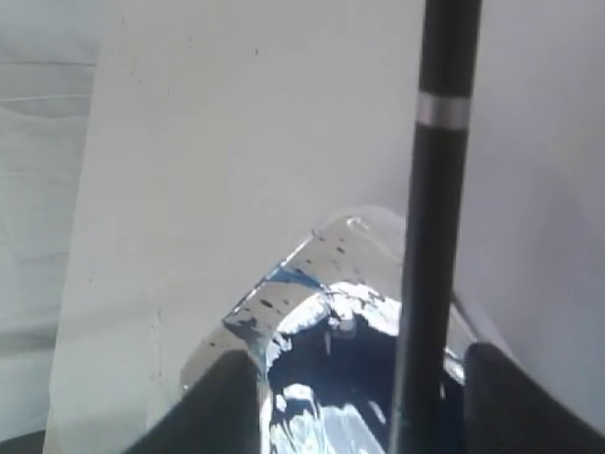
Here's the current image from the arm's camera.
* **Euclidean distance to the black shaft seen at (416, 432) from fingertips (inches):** 0.6
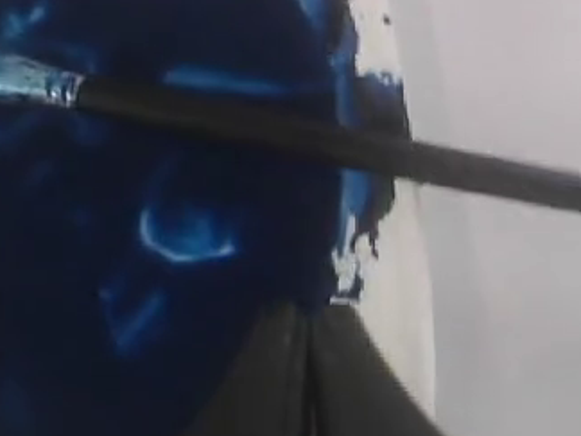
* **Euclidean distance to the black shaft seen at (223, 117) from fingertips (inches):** 6.0
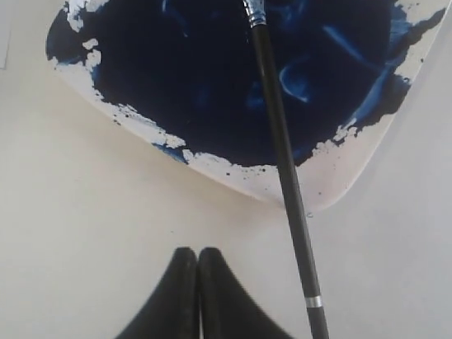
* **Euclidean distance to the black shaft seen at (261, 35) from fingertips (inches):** 9.2
